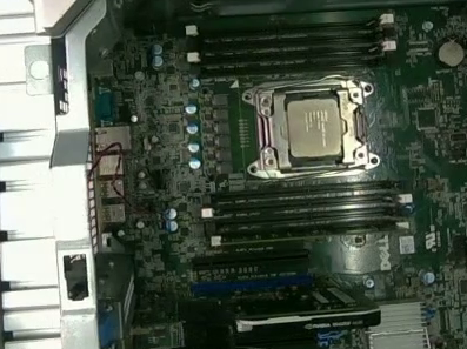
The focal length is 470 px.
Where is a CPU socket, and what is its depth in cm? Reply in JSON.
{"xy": [311, 120], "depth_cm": 35.2}
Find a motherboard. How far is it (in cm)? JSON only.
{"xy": [289, 165], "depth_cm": 35.3}
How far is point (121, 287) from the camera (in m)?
0.283
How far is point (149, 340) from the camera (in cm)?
34.7
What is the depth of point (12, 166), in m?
0.373
